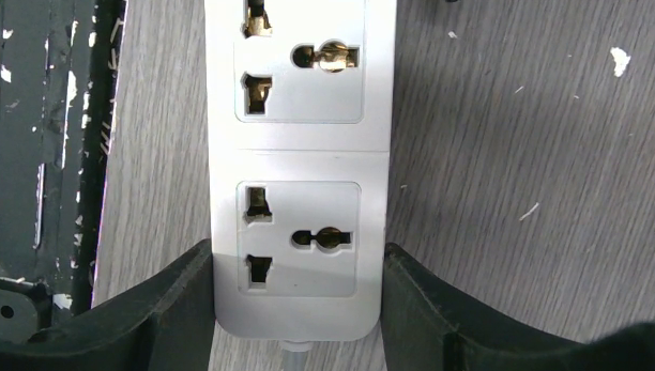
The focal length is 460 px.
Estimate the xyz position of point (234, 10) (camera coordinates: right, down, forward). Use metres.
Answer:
(-0.023, -0.044, 0.115)

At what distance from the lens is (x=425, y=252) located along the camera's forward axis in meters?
0.20

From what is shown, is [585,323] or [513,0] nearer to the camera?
[513,0]

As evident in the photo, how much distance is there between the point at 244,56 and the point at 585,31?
133mm

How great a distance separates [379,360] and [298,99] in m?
0.14

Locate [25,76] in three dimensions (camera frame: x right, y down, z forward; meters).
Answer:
(-0.126, -0.045, 0.186)

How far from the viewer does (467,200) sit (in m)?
0.19

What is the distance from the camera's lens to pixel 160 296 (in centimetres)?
9.4

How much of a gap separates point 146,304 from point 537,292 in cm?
16.5

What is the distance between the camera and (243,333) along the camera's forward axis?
13.4 centimetres

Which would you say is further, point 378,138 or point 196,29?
point 196,29

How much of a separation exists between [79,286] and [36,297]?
2.0 cm

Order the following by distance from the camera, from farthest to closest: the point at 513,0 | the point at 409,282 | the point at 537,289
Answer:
the point at 537,289 > the point at 513,0 > the point at 409,282

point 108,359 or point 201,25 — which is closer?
point 108,359

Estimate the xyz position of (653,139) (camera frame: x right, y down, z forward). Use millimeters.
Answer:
(125, -18, 183)

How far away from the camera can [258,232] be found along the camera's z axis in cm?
12.7

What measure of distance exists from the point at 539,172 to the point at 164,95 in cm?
15.4

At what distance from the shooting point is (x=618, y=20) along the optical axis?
6.92 inches

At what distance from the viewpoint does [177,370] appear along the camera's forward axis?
96 millimetres

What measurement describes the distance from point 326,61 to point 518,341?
3.14 inches

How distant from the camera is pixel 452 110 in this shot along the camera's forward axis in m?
0.18

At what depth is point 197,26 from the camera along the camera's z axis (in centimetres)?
18.1

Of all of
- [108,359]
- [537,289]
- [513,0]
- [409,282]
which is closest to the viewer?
[108,359]
